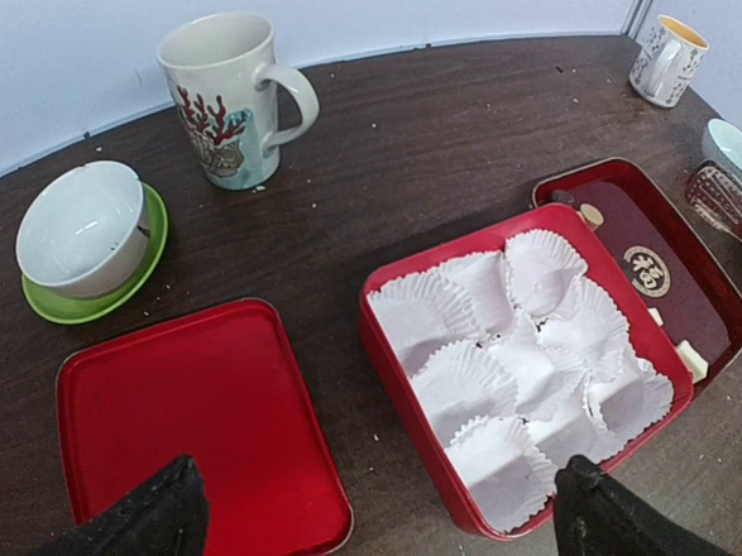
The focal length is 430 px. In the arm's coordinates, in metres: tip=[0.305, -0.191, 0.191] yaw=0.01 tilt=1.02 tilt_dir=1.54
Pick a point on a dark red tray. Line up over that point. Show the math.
Dark red tray: pixel (703, 310)
Where the gripper would land: (364, 507)
Gap right in the image ≈ 0.326 m
Gap up in the image ≈ 0.143 m
Image right, in the arm's axes = (cos(yaw), sin(yaw)) = (cos(0.01), sin(0.01)) = (1.000, 0.010)
Image up, in the arm's axes = (-sin(yaw), cos(yaw)) = (-0.010, 1.000)
Move = gap right × image right + gap up × image up = 0.326 × (1.000, 0.010) + 0.143 × (-0.010, 1.000) = (0.325, 0.146) m
Goal = tip + move = (0.305, -0.191) + (0.325, 0.146) = (0.630, -0.045) m
Distance to move = √(0.325² + 0.146²) = 0.356 m
Already lined up (within 0.02 m)? 0.356 ≥ 0.02, so no
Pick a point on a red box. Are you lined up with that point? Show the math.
Red box: pixel (652, 346)
Where the gripper would land: (364, 507)
Gap right in the image ≈ 0.209 m
Gap up in the image ≈ 0.091 m
Image right, in the arm's axes = (cos(yaw), sin(yaw)) = (cos(0.01), sin(0.01)) = (1.000, 0.010)
Image up, in the arm's axes = (-sin(yaw), cos(yaw)) = (-0.010, 1.000)
Move = gap right × image right + gap up × image up = 0.209 × (1.000, 0.010) + 0.091 × (-0.010, 1.000) = (0.208, 0.093) m
Goal = tip + move = (0.305, -0.191) + (0.208, 0.093) = (0.513, -0.098) m
Distance to move = √(0.208² + 0.093²) = 0.228 m
Lined up (within 0.02 m)? 0.228 ≥ 0.02, so no
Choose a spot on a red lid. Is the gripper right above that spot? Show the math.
Red lid: pixel (206, 386)
Where the gripper would land: (364, 507)
Gap right in the image ≈ -0.112 m
Gap up in the image ≈ 0.075 m
Image right, in the arm's axes = (cos(yaw), sin(yaw)) = (cos(0.01), sin(0.01)) = (1.000, 0.010)
Image up, in the arm's axes = (-sin(yaw), cos(yaw)) = (-0.010, 1.000)
Move = gap right × image right + gap up × image up = -0.112 × (1.000, 0.010) + 0.075 × (-0.010, 1.000) = (-0.113, 0.074) m
Goal = tip + move = (0.305, -0.191) + (-0.113, 0.074) = (0.192, -0.117) m
Distance to move = √((-0.113)² + 0.074²) = 0.135 m
Lined up (within 0.02 m)? 0.135 ≥ 0.02, so no
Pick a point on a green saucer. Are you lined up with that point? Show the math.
Green saucer: pixel (63, 310)
Where the gripper would land: (364, 507)
Gap right in the image ≈ -0.247 m
Gap up in the image ≈ 0.117 m
Image right, in the arm's axes = (cos(yaw), sin(yaw)) = (cos(0.01), sin(0.01)) = (1.000, 0.010)
Image up, in the arm's axes = (-sin(yaw), cos(yaw)) = (-0.010, 1.000)
Move = gap right × image right + gap up × image up = -0.247 × (1.000, 0.010) + 0.117 × (-0.010, 1.000) = (-0.248, 0.115) m
Goal = tip + move = (0.305, -0.191) + (-0.248, 0.115) = (0.057, -0.076) m
Distance to move = √((-0.248)² + 0.115²) = 0.273 m
Lined up (within 0.02 m)? 0.273 ≥ 0.02, so no
